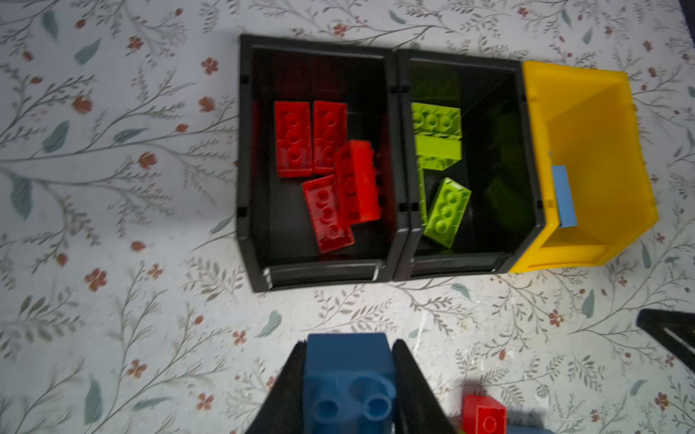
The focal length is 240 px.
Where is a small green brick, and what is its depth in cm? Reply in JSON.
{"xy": [447, 210], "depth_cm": 25.7}
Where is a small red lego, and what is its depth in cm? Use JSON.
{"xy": [334, 232], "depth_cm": 22.6}
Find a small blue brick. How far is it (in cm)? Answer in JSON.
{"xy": [348, 394], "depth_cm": 7.6}
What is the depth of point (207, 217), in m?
0.230
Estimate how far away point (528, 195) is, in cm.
20.5
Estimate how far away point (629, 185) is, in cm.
22.4
